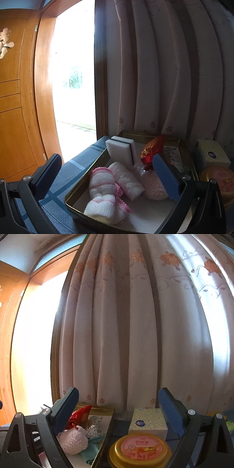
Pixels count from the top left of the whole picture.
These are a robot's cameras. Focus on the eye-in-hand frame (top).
farther object (the pink fluffy ball seen at (153, 187) | the red pouch seen at (152, 152))	red pouch
farther object (the blue checked cloth seen at (66, 176) | the gold metal tray seen at (83, 178))	blue checked cloth
the point at (69, 58)/the white sponge seen at (121, 152) closer to camera	white sponge seen at (121, 152)
the point at (58, 189) depth estimate (centimeters)	15.9
larger camera distance the point at (149, 172) or the point at (190, 148)	point at (190, 148)
the point at (90, 77) distance to camera (centimeters)	186.7
the point at (140, 177) camera depth (centimeters)	18.5
